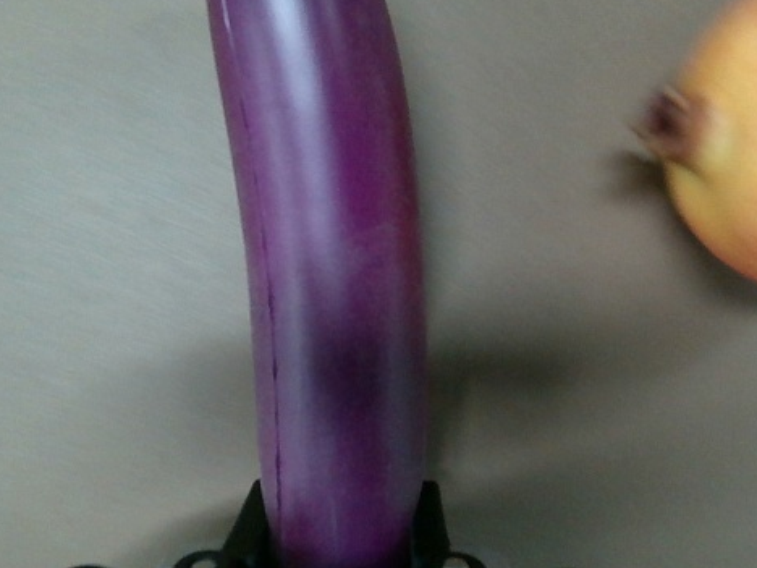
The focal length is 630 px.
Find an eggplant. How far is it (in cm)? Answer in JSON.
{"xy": [301, 29], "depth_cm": 10.3}
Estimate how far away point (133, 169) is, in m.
0.163
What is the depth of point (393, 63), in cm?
11.4
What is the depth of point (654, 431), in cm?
17.5
